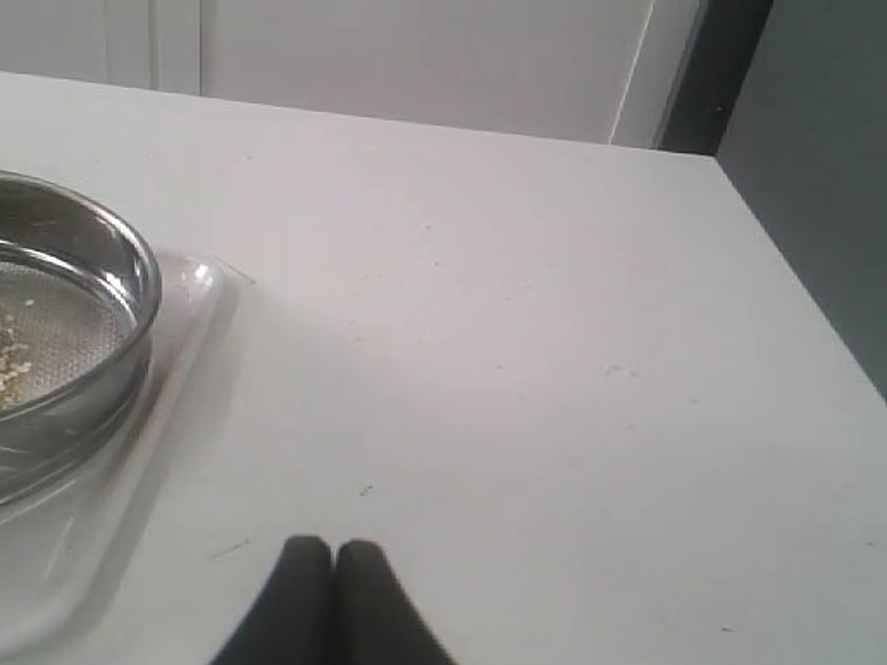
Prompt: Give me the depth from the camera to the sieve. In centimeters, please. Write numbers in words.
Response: Forty-three centimetres

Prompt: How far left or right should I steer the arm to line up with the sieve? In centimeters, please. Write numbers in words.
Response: Left fifteen centimetres

